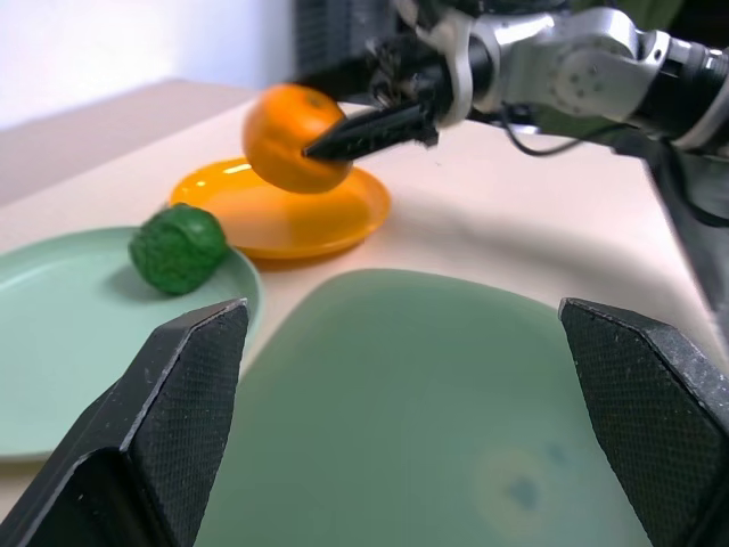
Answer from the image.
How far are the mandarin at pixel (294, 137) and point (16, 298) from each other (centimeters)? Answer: 22.2 centimeters
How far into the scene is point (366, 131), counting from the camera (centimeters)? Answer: 27.6 centimeters
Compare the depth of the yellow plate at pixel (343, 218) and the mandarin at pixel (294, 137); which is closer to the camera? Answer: the mandarin
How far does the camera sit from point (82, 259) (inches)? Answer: 13.1 inches
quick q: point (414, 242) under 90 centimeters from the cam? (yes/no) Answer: yes
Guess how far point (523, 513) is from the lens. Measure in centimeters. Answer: 20.0 centimeters
